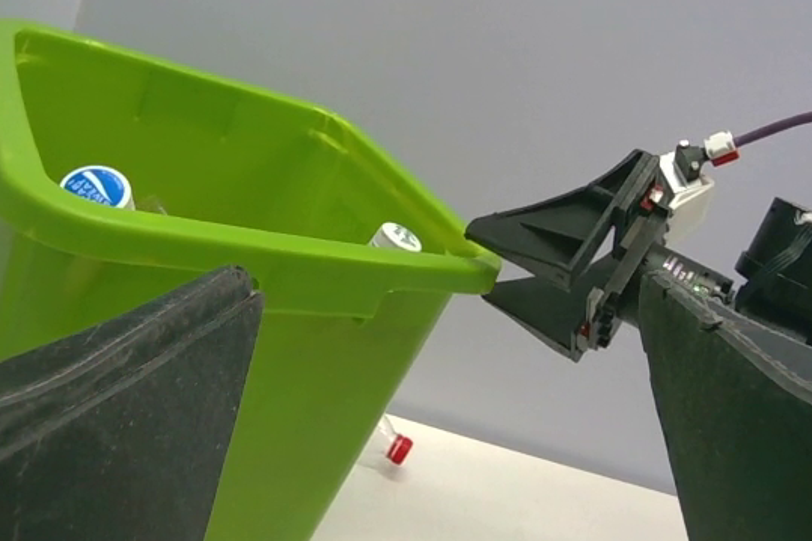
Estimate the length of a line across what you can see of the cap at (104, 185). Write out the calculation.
Actual size ≈ 2.8 cm
Endpoints: (67, 176), (131, 192)
Size in the image = sqrt((131 - 67)^2 + (192 - 176)^2) = 66 px
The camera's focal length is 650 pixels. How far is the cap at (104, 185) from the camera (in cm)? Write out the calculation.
Distance = focal length * actual size / size in the image = 650 * 2.8 / 66 = 27.6 cm
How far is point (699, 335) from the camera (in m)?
0.109
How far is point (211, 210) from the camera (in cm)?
60.1
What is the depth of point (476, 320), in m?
0.871
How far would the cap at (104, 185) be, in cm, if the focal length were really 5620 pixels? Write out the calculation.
Distance = focal length * actual size / size in the image = 5620 * 2.8 / 66 = 238.4 cm
